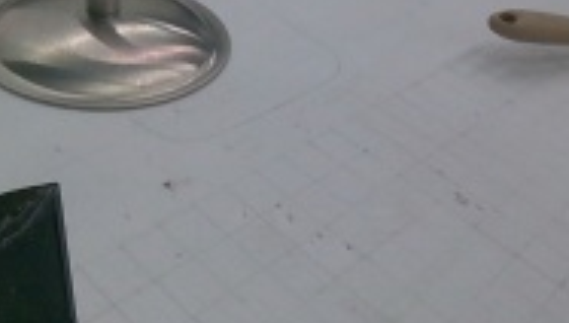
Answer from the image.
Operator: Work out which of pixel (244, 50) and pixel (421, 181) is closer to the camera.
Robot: pixel (421, 181)
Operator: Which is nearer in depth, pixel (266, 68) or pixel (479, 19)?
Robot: pixel (266, 68)
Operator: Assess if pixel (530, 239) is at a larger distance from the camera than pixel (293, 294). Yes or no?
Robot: yes
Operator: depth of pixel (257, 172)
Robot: about 12.9 inches
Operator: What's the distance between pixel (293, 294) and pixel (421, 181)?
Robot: about 4.2 inches
